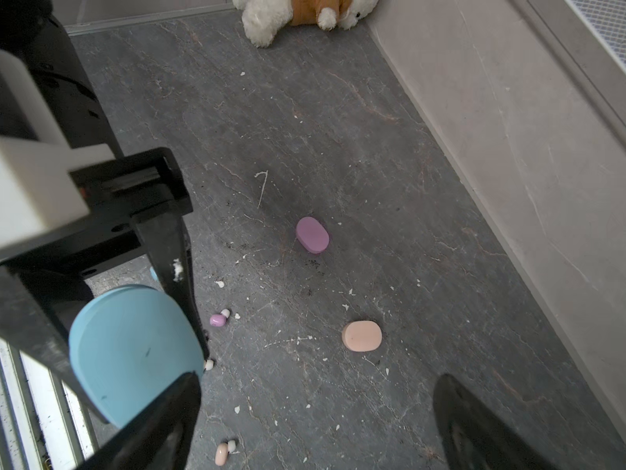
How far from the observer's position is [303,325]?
40.2cm

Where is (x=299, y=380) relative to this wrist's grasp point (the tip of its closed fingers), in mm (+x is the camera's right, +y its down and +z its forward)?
(-23, 145, 285)

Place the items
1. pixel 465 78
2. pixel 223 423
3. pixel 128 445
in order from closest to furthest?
1. pixel 128 445
2. pixel 223 423
3. pixel 465 78

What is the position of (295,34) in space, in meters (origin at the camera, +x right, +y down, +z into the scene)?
(-0.036, -0.401, 0.566)

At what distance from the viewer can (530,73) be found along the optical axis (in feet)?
1.318

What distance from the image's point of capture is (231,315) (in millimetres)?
387

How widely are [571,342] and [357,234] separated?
0.463 meters

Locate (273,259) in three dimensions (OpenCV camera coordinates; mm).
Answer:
(-62, 36, 421)

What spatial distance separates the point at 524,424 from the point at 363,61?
71.8cm

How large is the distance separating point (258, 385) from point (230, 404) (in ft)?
0.133

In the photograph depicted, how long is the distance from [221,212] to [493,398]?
0.534 m

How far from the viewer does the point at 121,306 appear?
11.5 cm

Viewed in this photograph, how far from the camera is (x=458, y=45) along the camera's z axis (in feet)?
1.570

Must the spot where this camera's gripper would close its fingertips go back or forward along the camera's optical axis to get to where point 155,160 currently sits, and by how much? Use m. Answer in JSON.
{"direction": "forward", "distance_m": 0.041}

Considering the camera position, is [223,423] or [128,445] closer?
[128,445]

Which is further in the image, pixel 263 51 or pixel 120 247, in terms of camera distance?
pixel 263 51

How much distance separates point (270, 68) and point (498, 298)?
60.5 centimetres

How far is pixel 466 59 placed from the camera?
0.476m

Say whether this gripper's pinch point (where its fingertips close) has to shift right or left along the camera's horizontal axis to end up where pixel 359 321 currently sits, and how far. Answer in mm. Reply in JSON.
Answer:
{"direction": "right", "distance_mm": 67}

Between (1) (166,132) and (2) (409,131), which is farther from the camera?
(2) (409,131)

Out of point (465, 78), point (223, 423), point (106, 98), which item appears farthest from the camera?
point (465, 78)

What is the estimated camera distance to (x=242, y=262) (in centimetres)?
41.1

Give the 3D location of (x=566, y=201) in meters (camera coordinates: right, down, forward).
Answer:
(0.418, -0.052, 0.418)

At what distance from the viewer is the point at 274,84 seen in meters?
0.517

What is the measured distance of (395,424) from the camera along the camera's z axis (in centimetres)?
38.9

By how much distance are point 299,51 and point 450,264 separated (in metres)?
0.506

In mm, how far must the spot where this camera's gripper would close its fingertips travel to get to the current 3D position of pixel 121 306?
91
